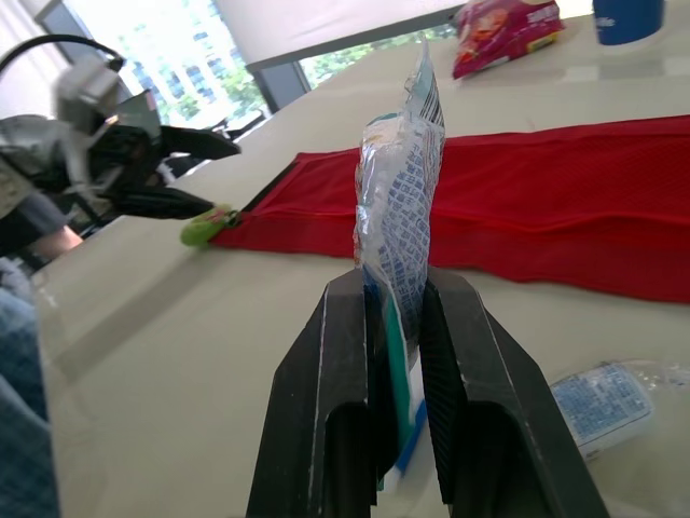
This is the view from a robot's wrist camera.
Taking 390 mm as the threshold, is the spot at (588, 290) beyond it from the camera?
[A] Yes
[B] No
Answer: [B] No
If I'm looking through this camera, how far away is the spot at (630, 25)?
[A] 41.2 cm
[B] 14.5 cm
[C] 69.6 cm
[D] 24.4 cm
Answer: [A] 41.2 cm
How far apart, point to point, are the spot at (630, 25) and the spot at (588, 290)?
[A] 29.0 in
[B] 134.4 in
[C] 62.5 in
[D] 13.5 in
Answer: [D] 13.5 in
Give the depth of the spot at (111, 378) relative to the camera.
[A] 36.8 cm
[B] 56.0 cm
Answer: [A] 36.8 cm
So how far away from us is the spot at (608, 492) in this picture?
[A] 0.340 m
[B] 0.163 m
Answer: [B] 0.163 m
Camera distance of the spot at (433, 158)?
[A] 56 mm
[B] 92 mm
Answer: [B] 92 mm
